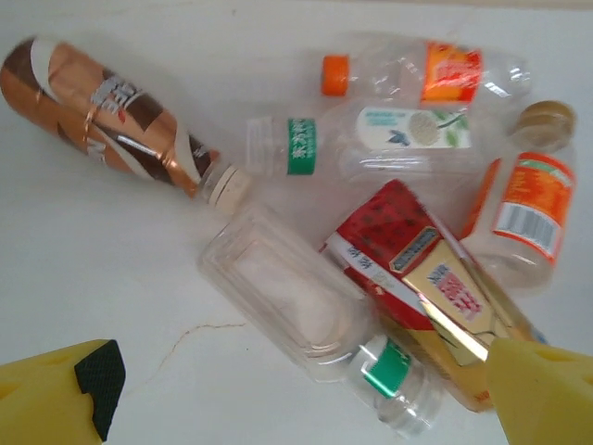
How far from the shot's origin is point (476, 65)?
262 mm

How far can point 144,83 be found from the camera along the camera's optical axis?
11.56 inches

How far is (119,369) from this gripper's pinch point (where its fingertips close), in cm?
4.8

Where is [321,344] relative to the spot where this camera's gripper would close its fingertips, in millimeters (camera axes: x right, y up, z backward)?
(13, -35, -114)

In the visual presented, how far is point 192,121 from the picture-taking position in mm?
288

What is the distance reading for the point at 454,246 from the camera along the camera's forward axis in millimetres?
214

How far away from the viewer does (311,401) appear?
23.9 centimetres

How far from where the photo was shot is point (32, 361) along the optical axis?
3.08 inches

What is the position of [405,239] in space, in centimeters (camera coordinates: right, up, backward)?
(6.2, -1.0, -21.0)

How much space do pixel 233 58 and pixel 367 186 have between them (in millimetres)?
158

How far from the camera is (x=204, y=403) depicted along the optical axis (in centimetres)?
23.2

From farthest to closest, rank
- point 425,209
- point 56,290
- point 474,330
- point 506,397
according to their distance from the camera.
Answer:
point 56,290, point 425,209, point 474,330, point 506,397

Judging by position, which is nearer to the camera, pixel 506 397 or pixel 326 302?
pixel 506 397

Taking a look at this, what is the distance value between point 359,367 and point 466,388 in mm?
63

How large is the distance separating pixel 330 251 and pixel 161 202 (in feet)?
0.43

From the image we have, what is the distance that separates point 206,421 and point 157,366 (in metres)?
0.05

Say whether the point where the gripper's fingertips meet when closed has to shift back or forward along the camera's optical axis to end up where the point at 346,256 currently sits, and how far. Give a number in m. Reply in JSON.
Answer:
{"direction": "forward", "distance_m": 0.119}

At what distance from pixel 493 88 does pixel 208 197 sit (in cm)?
22.7

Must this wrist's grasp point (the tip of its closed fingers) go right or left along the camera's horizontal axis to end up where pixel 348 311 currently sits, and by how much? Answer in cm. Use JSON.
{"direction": "right", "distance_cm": 2.9}

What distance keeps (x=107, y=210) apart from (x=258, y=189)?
0.11 metres

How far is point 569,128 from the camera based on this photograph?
0.911ft

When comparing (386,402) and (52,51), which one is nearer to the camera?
(386,402)

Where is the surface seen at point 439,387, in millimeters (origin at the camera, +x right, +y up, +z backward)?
(84, -97, -212)

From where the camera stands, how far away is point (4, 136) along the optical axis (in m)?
0.27

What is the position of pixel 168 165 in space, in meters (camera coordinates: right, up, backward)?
(-0.084, 0.037, -0.237)

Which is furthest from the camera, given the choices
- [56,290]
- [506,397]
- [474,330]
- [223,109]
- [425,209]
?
[223,109]
